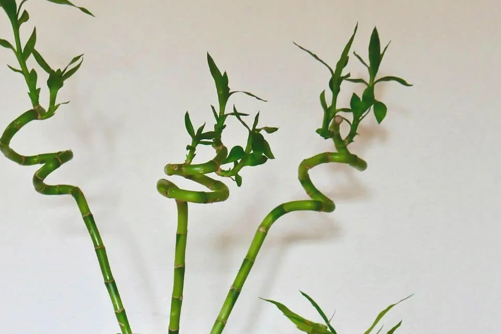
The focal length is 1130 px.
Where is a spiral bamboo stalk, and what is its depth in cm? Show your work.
Pixel: (73, 192)
Edges: (17, 118), (128, 333)
Span in pixels = sqrt((128 - 17)^2 + (333 - 118)^2) = 242 px
Actual span ≈ 29.0 cm
Depth = focal length * actual span / span in pixels = 1130 * 29.0 / 242 = 135.4 cm
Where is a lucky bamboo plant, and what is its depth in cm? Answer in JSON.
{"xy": [189, 169], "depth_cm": 128.0}
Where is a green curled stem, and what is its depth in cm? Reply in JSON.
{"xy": [288, 209], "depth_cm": 138.7}
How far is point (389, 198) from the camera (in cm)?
154.1
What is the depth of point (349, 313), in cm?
153.0
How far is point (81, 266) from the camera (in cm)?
152.7
